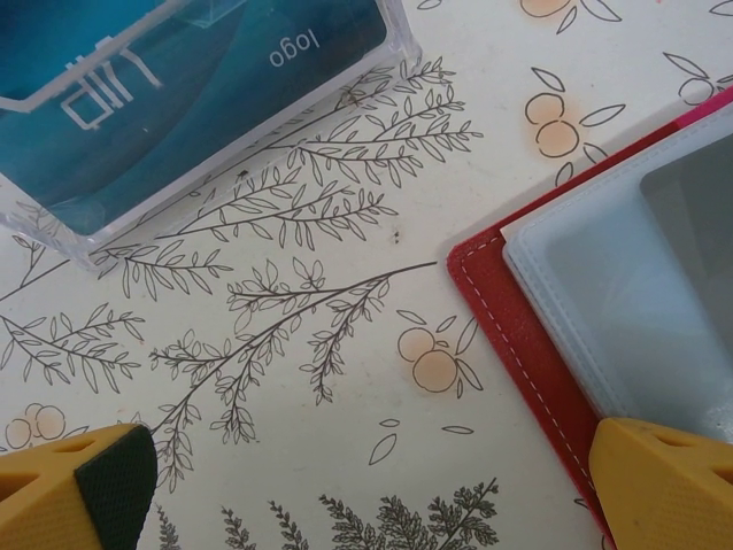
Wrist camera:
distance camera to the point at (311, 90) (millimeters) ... 109
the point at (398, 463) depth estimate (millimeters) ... 105
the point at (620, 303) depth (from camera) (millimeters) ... 92
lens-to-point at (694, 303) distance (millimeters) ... 90
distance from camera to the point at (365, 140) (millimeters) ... 115
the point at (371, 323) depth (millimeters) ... 110
